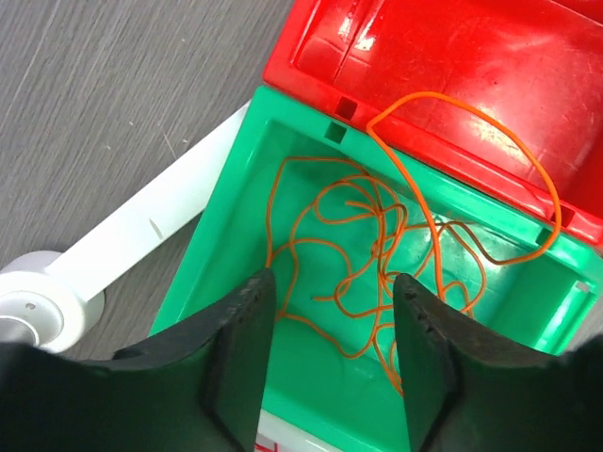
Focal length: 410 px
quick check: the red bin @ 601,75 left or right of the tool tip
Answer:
right
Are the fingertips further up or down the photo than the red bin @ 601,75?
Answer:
down
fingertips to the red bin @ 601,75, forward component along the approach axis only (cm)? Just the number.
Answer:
11.6
